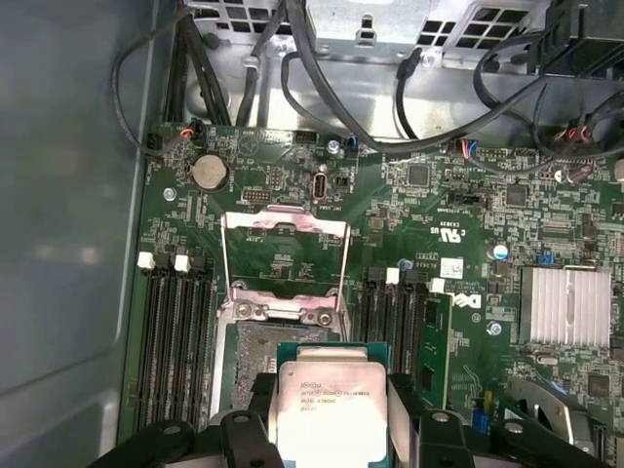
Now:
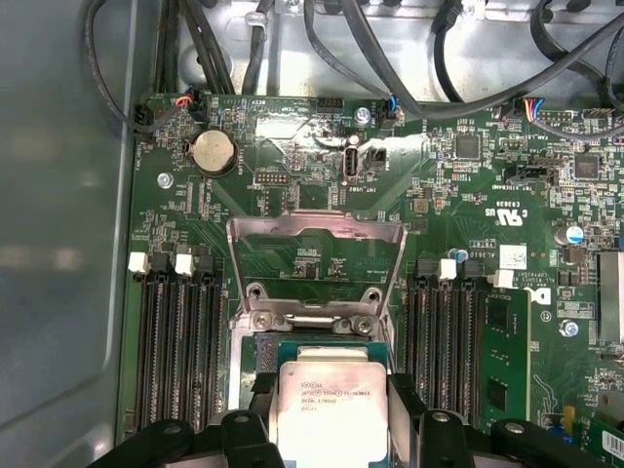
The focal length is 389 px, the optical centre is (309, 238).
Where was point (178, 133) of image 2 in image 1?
[182, 155]
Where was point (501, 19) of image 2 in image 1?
[456, 68]
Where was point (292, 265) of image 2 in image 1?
[270, 267]
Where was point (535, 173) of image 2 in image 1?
[471, 200]
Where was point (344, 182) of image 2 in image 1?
[315, 201]
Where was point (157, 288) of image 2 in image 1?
[159, 281]
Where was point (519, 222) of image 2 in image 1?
[458, 240]
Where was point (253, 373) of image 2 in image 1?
[234, 354]
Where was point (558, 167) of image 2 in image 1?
[492, 195]
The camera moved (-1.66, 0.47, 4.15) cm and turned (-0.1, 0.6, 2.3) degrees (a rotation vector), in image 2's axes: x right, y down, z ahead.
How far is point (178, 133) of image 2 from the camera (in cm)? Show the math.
In image 1: (182, 155)
Lens distortion: small
Without the rotation = (182, 155) rotated by (0.1, -0.6, -2.3) degrees = (174, 159)
Parallax in y = 159 - 133 = 26 px
Pixels from centre = 159 - 238 = -79 px
Depth = (focal length · move down - pixels from centre · move ahead) / parallax = (389 · 0.47 - (-79) · 4.15) / 26 = (182.83 - (-327.85)) / 26 = 510.68 / 26 = 19.6 cm
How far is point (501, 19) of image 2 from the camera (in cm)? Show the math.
In image 1: (456, 68)
Lens distortion: small
Without the rotation = (456, 68) rotated by (0.1, -0.6, -2.3) degrees = (445, 62)
Parallax in x = 445 - 501 = -56 px
Pixels from centre = 445 - 309 = 136 px
Depth = (focal length · move right - pixels from centre · move ahead) / parallax = (389 · (-1.66) - 136 · 4.15) / (-56) = (-645.74 - 564.4) / (-56) = -1210.14 / (-56) = 21.6 cm
